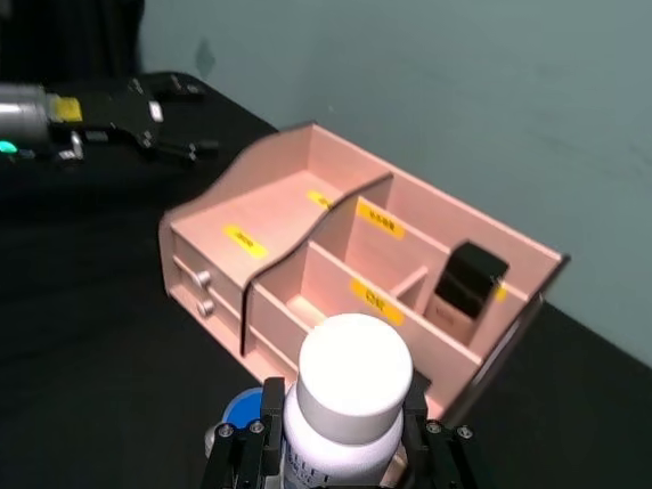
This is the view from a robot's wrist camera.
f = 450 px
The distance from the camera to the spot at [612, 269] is 47.0 cm.
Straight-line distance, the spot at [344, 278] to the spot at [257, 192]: 15.4 cm.
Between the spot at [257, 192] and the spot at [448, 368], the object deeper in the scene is the spot at [257, 192].
